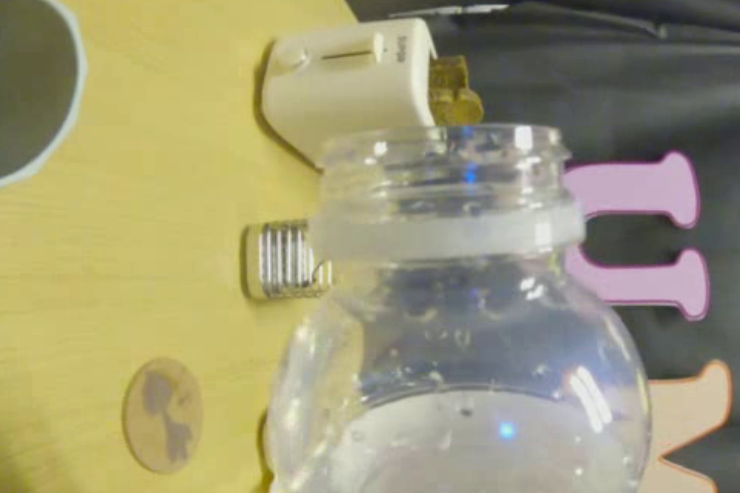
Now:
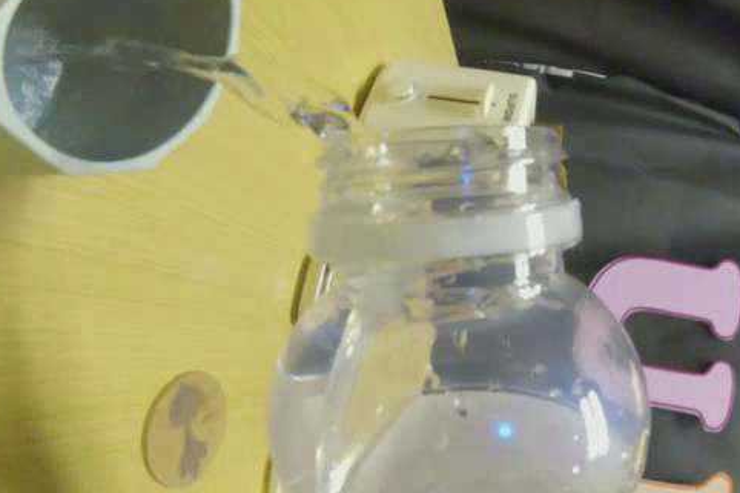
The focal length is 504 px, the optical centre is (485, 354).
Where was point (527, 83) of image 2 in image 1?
[415, 24]
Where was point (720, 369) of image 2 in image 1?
[689, 257]
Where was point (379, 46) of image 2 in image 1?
[268, 26]
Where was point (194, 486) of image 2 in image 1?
[186, 468]
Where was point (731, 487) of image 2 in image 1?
[729, 375]
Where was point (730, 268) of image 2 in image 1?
[676, 159]
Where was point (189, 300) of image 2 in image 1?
[136, 293]
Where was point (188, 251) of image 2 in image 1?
[122, 249]
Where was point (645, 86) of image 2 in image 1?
[547, 4]
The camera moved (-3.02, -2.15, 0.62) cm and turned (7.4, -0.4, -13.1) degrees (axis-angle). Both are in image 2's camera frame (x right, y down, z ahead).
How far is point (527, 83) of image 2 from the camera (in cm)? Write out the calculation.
Match in image 1: (415, 24)
Lens distortion: too large to triangulate
Estimated depth ≈ 40.7 cm
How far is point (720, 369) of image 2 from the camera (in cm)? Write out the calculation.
Match in image 1: (689, 257)
Lens distortion: too large to triangulate
Estimated depth ≈ 80.7 cm
